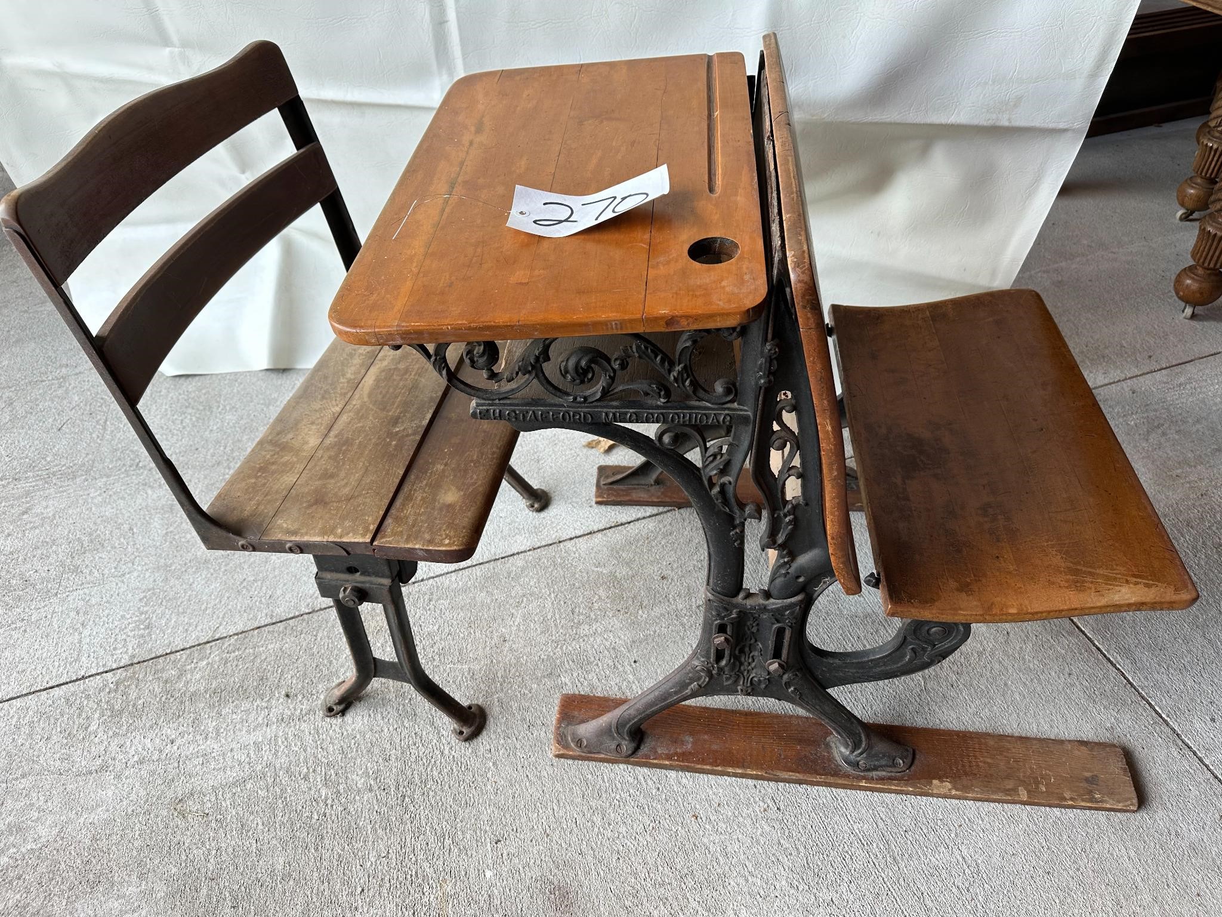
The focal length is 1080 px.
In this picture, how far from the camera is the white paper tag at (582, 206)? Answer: around 96.4 centimetres
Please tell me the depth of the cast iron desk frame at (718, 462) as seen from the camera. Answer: around 97.5 centimetres
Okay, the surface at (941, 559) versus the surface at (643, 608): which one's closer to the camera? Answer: the surface at (941, 559)
